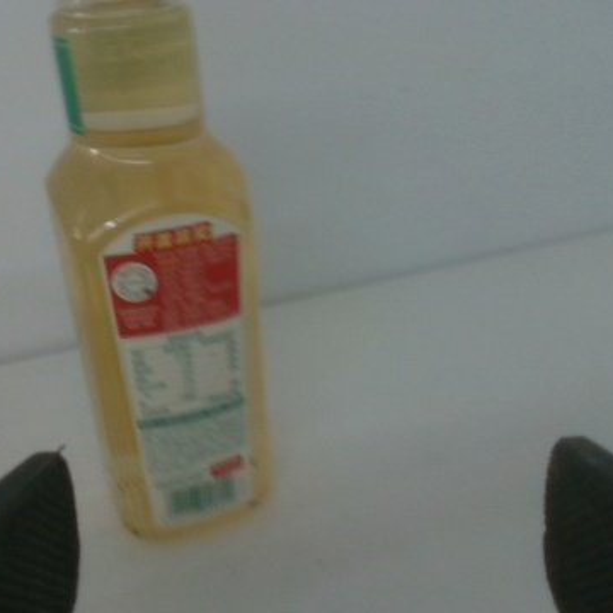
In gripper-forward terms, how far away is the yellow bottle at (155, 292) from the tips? 4.5 inches forward.
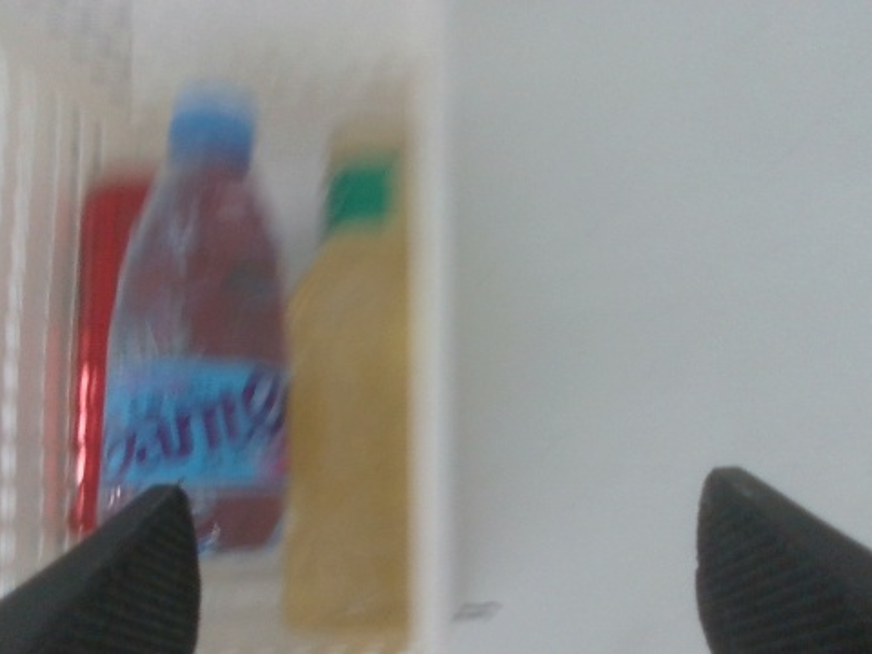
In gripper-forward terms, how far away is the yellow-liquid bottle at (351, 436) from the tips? 5.9 inches forward.
